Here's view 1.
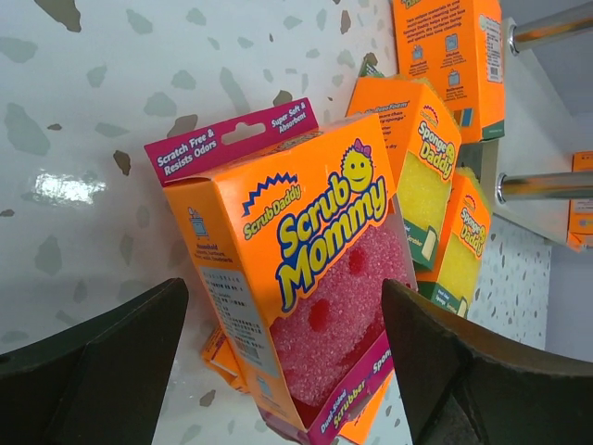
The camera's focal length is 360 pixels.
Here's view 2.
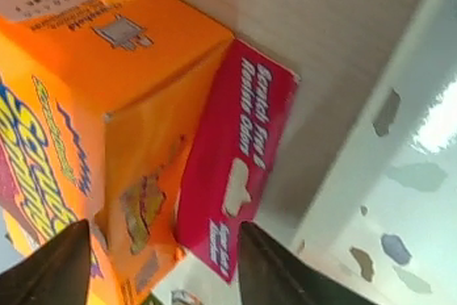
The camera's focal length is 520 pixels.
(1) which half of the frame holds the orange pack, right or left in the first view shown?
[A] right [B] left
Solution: [A]
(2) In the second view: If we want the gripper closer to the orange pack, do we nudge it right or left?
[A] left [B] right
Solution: [A]
